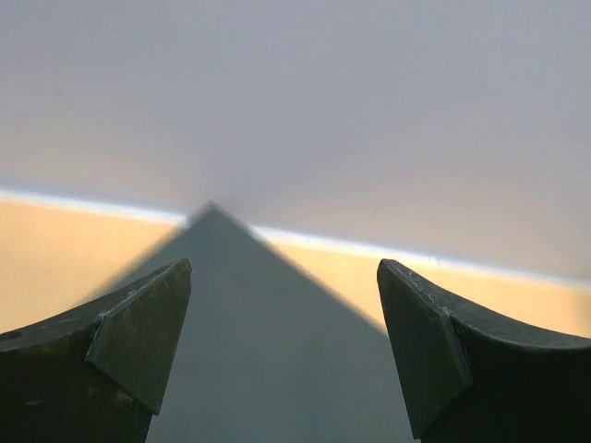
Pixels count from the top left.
- Camera-wise, pixel (367, 64) or pixel (150, 149), which is closer?
- pixel (367, 64)
- Is pixel (245, 188) more than 79 cm from where the picture was taken? Write 1 for yes and 0 for no.
- 0
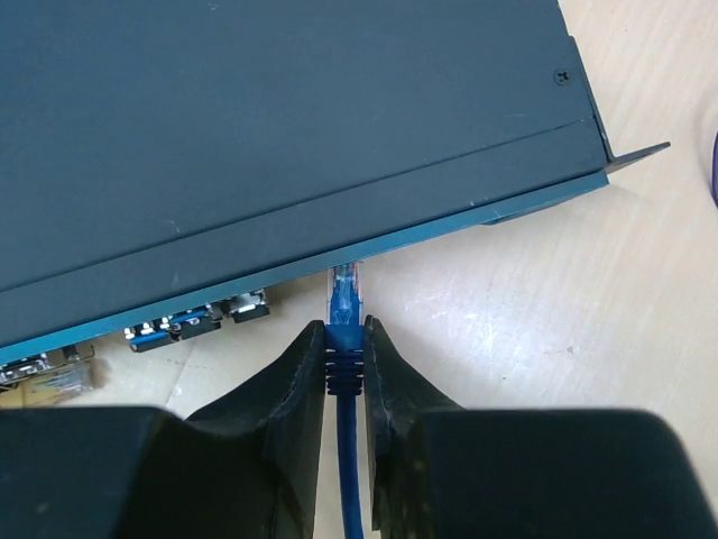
- Camera-wise, pixel (357, 514) or pixel (675, 309), which is closer?
- pixel (357, 514)
- Is pixel (442, 358) more than 8.5 cm from where the picture was taken? Write 1 for yes and 0 for no.
- 1
